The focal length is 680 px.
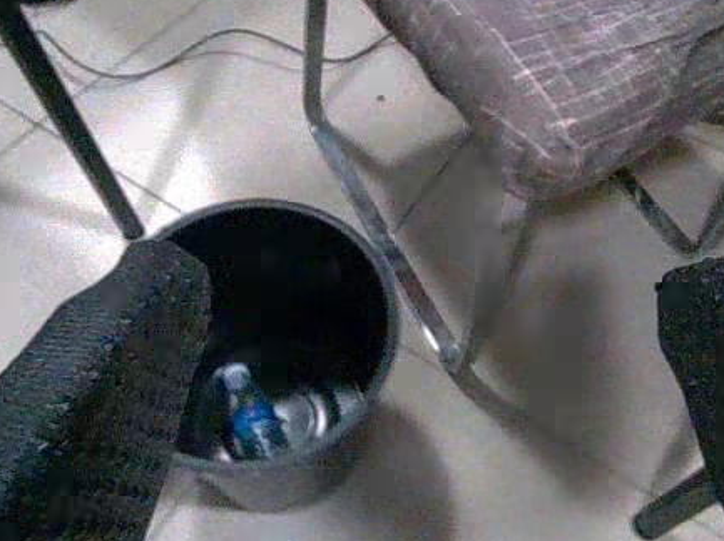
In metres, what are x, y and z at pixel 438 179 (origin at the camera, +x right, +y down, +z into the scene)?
(0.104, -0.123, 0.899)

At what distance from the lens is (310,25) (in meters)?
0.788

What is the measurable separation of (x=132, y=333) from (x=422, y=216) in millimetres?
805

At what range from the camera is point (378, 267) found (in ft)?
1.822

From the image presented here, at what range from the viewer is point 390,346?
52.2 cm

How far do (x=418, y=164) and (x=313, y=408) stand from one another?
0.365m

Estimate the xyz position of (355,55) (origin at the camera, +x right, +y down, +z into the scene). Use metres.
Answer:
(-0.010, -0.333, 1.024)

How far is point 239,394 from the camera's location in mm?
725

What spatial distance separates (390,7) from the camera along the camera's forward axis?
0.524 meters

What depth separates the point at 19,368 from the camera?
0.230 ft

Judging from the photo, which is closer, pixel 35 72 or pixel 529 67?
pixel 529 67

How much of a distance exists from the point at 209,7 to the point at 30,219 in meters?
0.445

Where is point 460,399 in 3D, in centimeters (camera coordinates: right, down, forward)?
(11.1, 14.4, 76.1)

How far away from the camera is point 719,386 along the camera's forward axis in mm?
86

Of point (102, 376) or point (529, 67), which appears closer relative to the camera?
point (102, 376)

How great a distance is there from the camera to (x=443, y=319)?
802 millimetres

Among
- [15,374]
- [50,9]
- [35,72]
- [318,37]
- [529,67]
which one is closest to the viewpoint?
[15,374]

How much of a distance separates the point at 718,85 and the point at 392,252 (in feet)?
1.498

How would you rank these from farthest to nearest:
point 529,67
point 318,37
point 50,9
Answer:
1. point 50,9
2. point 318,37
3. point 529,67

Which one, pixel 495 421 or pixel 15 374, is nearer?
pixel 15 374

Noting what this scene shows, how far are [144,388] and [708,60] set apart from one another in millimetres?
485

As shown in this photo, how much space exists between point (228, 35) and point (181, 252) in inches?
40.50

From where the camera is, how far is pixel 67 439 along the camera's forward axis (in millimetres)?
65
